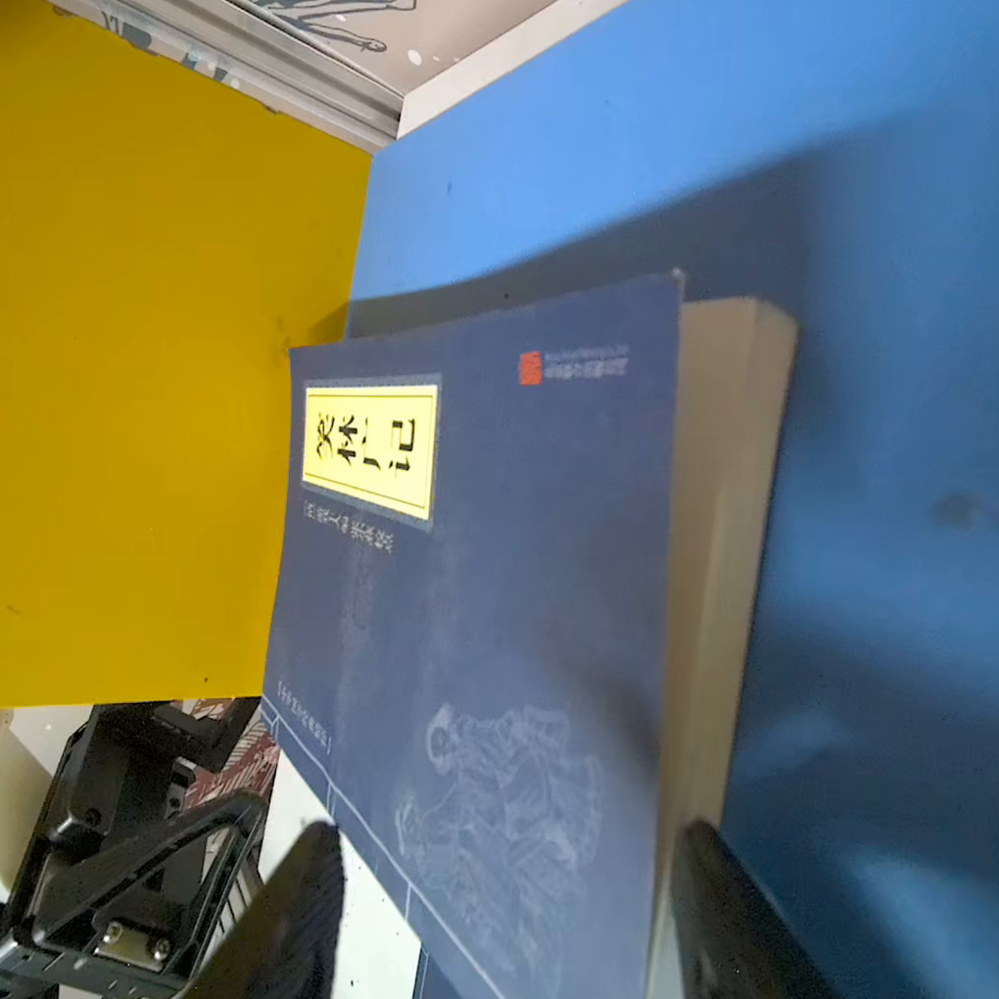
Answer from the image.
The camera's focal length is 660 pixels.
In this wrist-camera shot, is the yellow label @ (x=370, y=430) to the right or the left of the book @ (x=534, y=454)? Left
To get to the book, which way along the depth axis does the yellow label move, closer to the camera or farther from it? Closer
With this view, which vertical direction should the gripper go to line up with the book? Up
